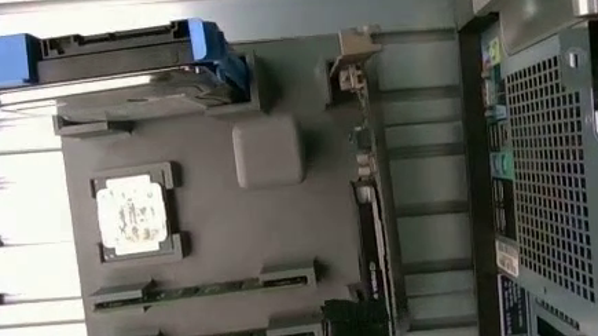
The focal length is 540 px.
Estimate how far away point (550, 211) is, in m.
0.270
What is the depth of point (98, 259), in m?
0.350
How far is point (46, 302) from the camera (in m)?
0.369
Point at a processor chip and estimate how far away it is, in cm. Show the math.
Location: (134, 222)
Edge pixels: (126, 177), (137, 252)
Size in the image = √((137 - 126)² + (252 - 177)²) = 76 px
Actual size ≈ 4.9 cm
Depth = focal length × actual size / size in the image = 540 × 4.9 / 76 = 34.8 cm
